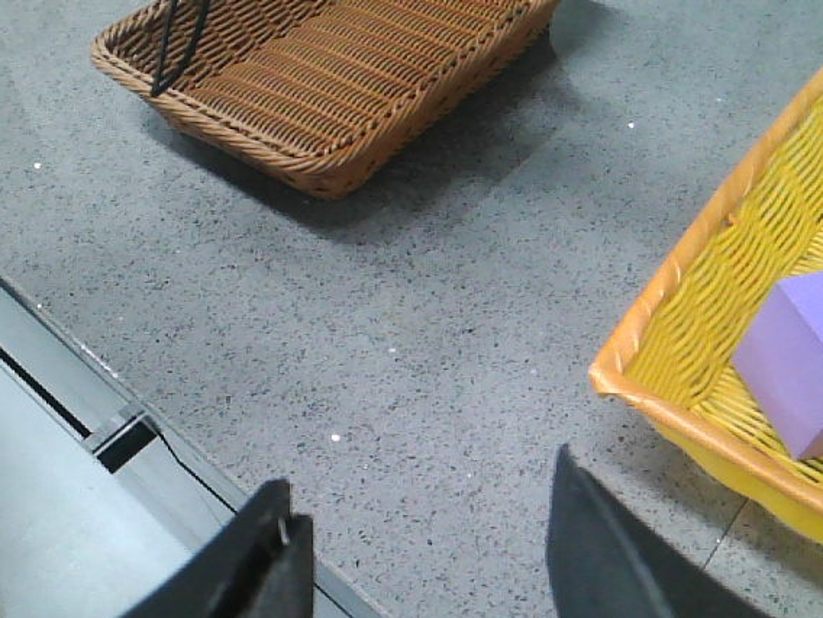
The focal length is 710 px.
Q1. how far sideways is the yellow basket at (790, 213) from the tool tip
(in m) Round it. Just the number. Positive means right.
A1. 0.21

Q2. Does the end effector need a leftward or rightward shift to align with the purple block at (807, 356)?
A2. right

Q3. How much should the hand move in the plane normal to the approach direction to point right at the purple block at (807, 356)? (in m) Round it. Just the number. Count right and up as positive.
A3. [0.16, -0.05]

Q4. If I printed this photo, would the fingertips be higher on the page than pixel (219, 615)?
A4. yes

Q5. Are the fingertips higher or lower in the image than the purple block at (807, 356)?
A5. lower

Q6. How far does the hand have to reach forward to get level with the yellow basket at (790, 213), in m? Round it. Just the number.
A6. 0.31

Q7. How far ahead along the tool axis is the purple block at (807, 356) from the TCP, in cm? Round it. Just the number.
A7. 19

